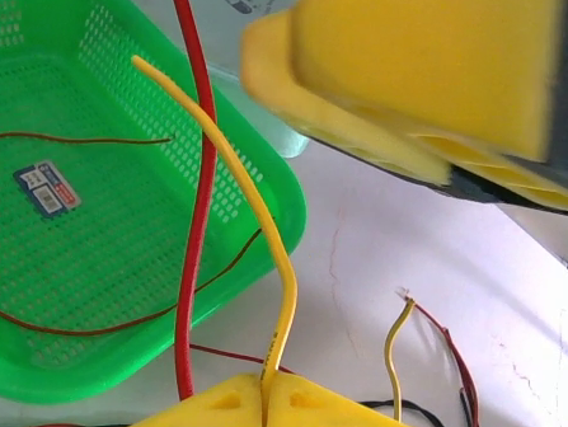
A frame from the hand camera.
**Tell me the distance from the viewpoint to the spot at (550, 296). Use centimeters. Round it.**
Somewhere near 59 cm.

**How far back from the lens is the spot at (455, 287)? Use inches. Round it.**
The camera is 21 in from the spot at (455, 287).

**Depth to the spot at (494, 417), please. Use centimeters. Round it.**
Somewhere near 47 cm.

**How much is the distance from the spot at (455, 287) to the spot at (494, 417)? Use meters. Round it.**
Close to 0.13 m.

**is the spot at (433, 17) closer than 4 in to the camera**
Yes.

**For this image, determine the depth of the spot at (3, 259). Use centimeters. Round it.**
37 cm or so.

